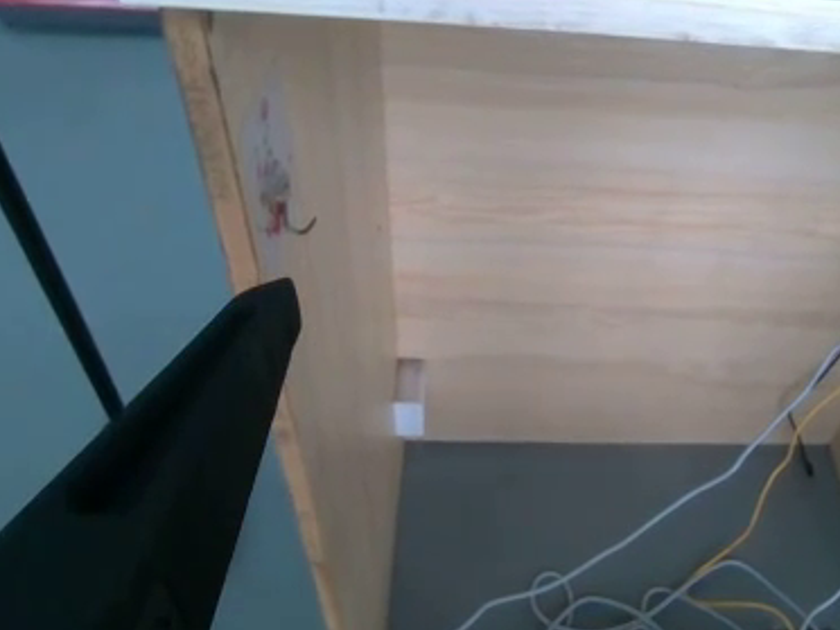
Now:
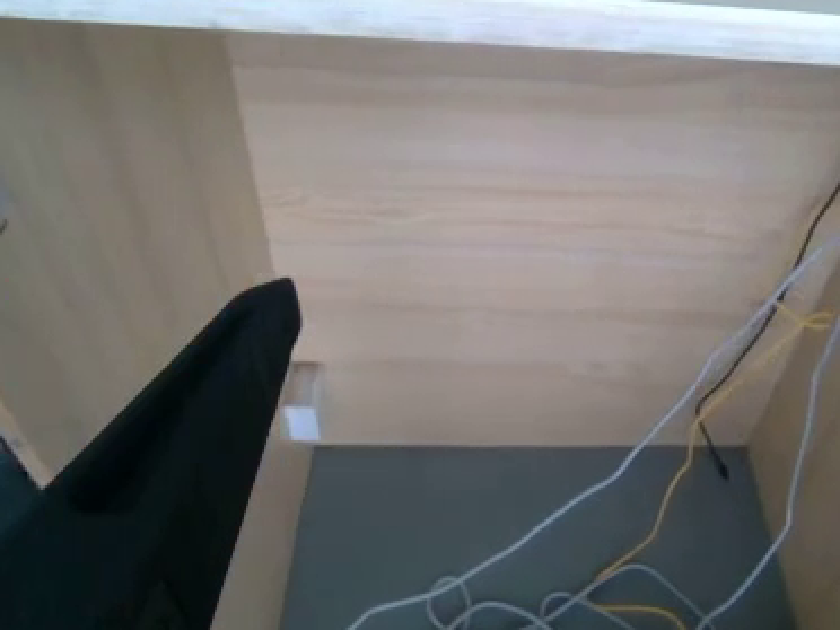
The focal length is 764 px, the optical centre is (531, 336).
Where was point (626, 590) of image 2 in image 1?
[724, 586]
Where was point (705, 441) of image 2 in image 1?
[796, 440]
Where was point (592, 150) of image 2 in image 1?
[725, 151]
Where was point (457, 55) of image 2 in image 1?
[607, 56]
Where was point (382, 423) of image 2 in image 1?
[476, 420]
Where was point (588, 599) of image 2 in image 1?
[688, 595]
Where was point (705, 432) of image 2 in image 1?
[796, 431]
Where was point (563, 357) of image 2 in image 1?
[664, 356]
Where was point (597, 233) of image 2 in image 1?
[717, 233]
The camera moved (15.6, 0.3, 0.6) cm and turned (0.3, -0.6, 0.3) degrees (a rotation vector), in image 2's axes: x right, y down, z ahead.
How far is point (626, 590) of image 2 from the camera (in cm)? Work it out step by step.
Match in image 1: (724, 586)
Lens distortion: small
With the camera's turn undone = (724, 586) rotated by (-0.3, 0.6, -0.3) degrees = (734, 590)
Disparity in x = 734 - 626 = 108 px
Pixels from centre = 734 - 531 = 203 px
Depth = (focal length * move right - pixels from centre * move ahead) / disparity = (764 * 15.6 - 203 * 0.6) / 108 = (11918.4 - 121.8) / 108 = 11796.6 / 108 = 109.2 cm
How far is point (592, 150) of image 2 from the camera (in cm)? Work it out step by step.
Match in image 1: (725, 151)
Lens distortion: small
With the camera's turn undone = (725, 151) rotated by (-0.3, 0.6, -0.3) degrees = (732, 154)
Disparity in x = 732 - 592 = 140 px
Pixels from centre = 732 - 531 = 201 px
Depth = (focal length * move right - pixels from centre * move ahead) / disparity = (764 * 15.6 - 201 * 0.6) / 140 = (11918.4 - 120.6) / 140 = 11797.8 / 140 = 84.3 cm
